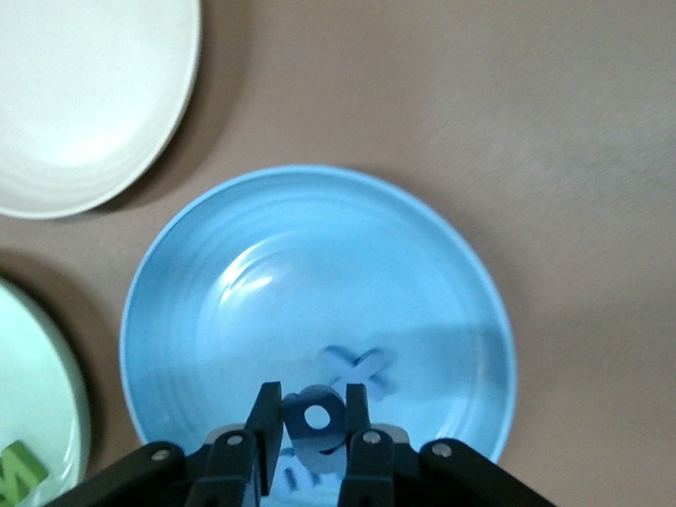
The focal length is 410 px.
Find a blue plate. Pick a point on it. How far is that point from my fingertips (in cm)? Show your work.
Where the fingertips would meet: at (313, 403), depth: about 16.4 cm
Blue plate: at (299, 271), depth: about 21.4 cm
Ahead = object depth - fingertip depth = 21.4 - 16.4 = 5.0 cm
Right of the fingertips: about -1.0 cm
Down from the fingertips: about -5.1 cm
Straight-line distance = sqrt(ahead^2 + right^2 + down^2) = sqrt(5.0^2 + (-1.0)^2 + (-5.1)^2) = 7.2 cm
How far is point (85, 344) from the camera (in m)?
0.250
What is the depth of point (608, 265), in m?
0.191
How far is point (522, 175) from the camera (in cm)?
19.4
